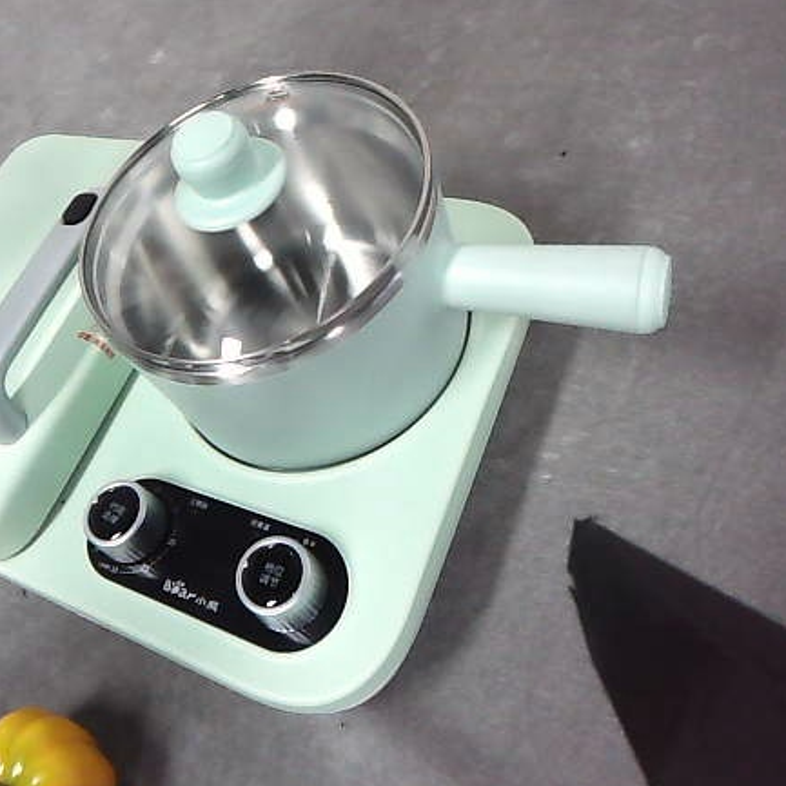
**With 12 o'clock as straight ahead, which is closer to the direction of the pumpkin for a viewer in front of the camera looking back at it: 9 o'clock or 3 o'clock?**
3 o'clock

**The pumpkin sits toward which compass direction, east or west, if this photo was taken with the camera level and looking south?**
east

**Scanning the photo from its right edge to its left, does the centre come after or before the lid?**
before

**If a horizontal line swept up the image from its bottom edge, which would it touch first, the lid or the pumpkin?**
the pumpkin

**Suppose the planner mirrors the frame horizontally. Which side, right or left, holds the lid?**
right

